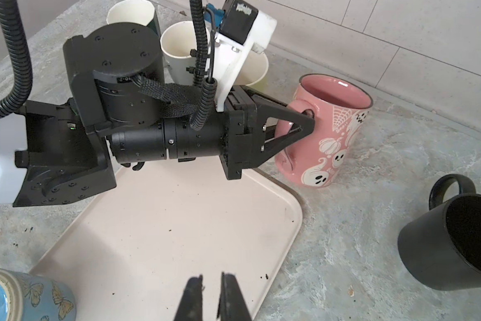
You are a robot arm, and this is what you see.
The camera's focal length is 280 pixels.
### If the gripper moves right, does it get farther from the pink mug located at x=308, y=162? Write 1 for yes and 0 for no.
0

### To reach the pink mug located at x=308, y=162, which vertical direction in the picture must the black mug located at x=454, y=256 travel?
up

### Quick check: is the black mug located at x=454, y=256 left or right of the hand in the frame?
right

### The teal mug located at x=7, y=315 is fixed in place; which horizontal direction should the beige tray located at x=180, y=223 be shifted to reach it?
left

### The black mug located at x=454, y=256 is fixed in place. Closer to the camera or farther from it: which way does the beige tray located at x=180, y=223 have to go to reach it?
closer

